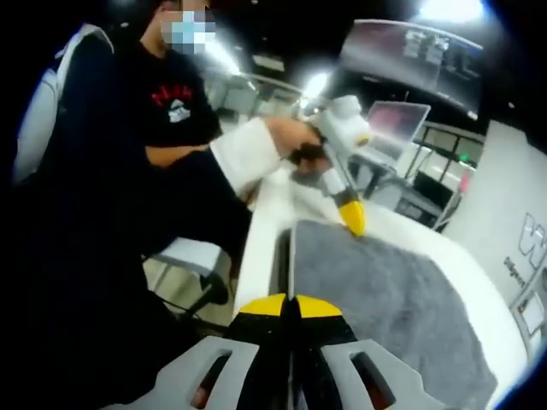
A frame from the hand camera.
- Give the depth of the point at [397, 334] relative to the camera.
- 11.1 cm or so.
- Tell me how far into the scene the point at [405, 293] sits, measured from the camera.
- The depth is 16.7 cm.
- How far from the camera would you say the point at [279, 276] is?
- Roughly 16.1 cm from the viewpoint.
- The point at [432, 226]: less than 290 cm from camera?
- yes
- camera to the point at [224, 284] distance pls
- It's about 27.5 cm away.
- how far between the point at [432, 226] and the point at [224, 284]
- It's about 279.4 cm.
